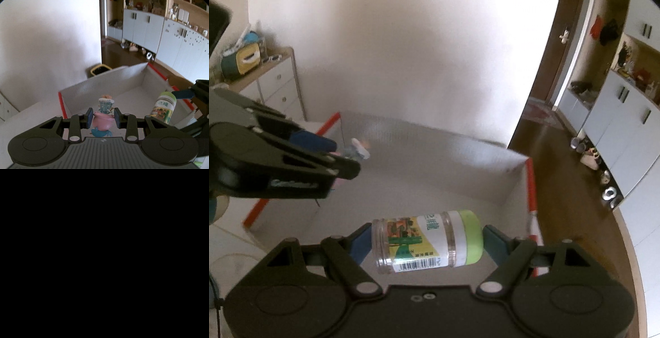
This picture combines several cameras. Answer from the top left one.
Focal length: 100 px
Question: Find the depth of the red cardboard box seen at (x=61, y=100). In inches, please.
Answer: 7.7 in.

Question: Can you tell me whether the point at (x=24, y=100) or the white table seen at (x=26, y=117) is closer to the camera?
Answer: The white table seen at (x=26, y=117).

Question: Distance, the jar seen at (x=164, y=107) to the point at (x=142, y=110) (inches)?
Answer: 5.9 in.

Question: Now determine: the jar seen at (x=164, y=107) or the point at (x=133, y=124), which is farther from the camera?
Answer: The jar seen at (x=164, y=107).

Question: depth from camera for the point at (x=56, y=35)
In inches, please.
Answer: 28.4 in.

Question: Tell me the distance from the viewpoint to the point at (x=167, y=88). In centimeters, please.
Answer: 24.1 cm.

